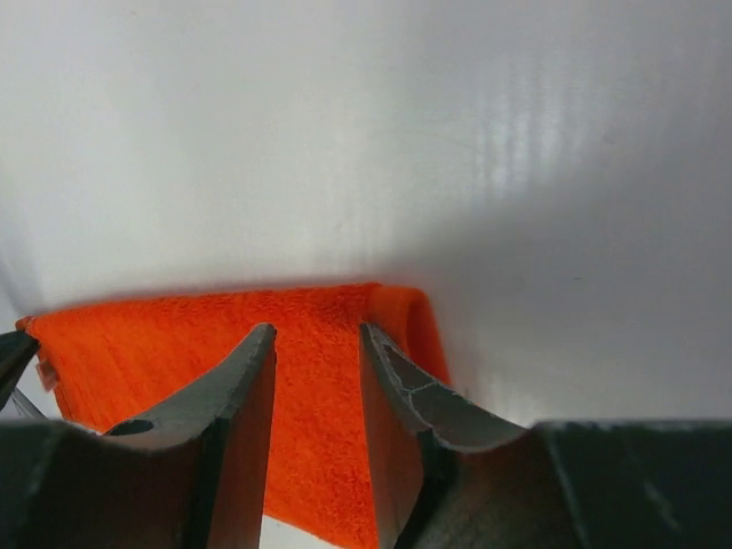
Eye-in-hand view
Depth estimate for the surface at (215, 472), please. Answer in cm.
=> 6.7
What is the distance between the surface at (620, 176) and the surface at (427, 375), measured point to point, in cm?
=> 5.5
How far is the surface at (620, 176) from me, looking through this camera, in cm?
=> 10.3
does the camera sit more than 20 cm from the surface at (693, 305)
(Y/N)
=> N.
